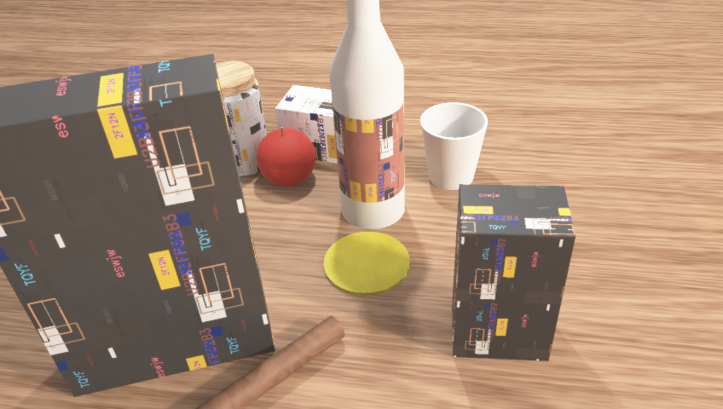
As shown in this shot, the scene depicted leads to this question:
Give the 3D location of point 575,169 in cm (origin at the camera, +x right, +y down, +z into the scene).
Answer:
(26.9, -4.3, 83.9)

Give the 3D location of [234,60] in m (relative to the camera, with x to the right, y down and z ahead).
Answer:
(-0.210, -0.239, 1.106)

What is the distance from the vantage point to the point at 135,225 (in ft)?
1.680

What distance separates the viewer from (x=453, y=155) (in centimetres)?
77.6

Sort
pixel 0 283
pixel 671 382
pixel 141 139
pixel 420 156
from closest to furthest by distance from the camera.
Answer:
1. pixel 141 139
2. pixel 671 382
3. pixel 0 283
4. pixel 420 156

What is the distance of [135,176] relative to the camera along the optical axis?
19.10 inches

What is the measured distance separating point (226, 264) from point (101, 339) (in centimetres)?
13.2

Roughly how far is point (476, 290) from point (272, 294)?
23.5cm

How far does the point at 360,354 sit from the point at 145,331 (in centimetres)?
19.8

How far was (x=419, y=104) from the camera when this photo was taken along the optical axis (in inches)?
38.34

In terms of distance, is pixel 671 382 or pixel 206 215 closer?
pixel 206 215

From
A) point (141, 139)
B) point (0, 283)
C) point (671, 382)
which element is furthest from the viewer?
point (0, 283)

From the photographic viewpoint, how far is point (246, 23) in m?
1.212

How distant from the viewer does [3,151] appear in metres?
0.448

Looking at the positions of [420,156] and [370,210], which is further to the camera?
[420,156]

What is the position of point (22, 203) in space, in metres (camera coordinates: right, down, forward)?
(-0.242, -0.001, 0.476)

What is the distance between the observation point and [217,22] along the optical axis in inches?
48.04

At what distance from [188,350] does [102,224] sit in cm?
16.7

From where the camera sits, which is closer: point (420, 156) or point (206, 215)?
point (206, 215)

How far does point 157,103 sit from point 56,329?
0.767 ft

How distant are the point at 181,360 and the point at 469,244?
0.954 feet

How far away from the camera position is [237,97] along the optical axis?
2.576ft

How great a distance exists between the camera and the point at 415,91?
1.002 meters
